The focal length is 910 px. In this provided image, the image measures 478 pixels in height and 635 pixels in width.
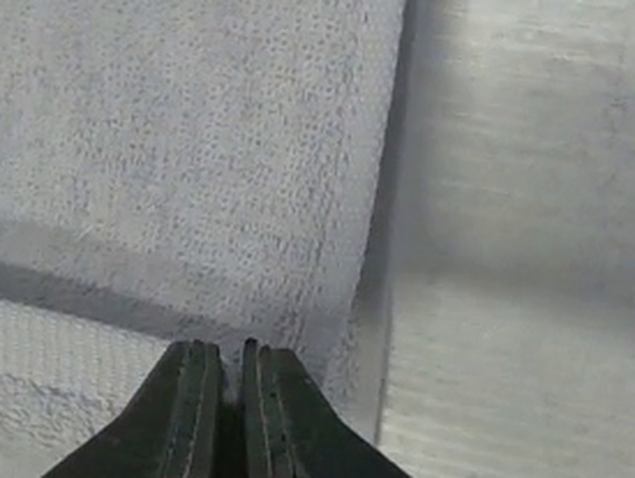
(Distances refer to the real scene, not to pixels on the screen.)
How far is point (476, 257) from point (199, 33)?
0.226ft

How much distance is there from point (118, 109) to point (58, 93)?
1.5cm

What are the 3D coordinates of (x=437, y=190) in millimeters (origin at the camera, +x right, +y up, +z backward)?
(22, 9, -173)

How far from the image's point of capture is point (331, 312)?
182 mm

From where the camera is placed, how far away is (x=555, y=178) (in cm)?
16.5

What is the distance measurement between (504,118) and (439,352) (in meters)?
0.050

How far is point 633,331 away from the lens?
17.0cm

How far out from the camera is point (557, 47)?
156 mm

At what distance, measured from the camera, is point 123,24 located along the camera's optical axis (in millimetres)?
182

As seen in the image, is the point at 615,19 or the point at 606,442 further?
the point at 606,442

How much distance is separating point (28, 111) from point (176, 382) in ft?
0.332

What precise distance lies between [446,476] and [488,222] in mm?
59

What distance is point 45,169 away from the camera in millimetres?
198

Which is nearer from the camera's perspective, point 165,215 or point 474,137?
point 474,137

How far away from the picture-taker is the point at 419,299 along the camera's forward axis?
183mm

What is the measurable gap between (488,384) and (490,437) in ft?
0.041

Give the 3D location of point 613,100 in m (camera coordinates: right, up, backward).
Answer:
(0.049, 0.023, -0.156)

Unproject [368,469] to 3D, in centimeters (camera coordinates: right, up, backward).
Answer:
(0.5, -2.2, -8.9)

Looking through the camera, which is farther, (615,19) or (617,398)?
(617,398)

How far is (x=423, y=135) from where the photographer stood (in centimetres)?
17.0

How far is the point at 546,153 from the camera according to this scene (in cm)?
16.3
